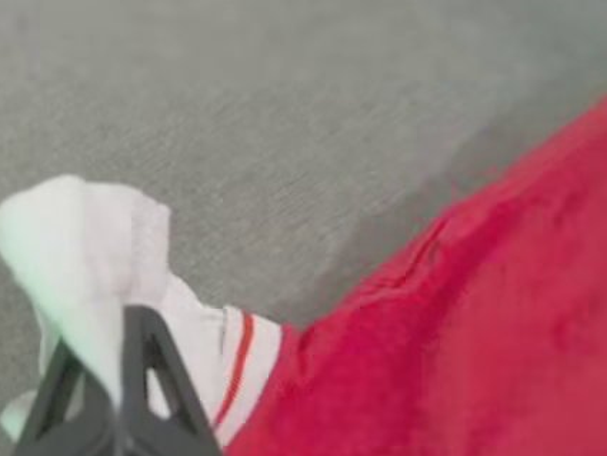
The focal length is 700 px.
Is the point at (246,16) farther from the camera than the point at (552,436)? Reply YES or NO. YES
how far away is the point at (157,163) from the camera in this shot 262mm
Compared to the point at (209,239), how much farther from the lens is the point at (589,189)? 60mm
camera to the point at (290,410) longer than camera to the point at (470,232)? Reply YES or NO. NO
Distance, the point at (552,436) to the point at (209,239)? 130mm
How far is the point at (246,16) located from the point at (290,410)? 198mm
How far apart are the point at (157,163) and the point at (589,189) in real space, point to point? 173mm
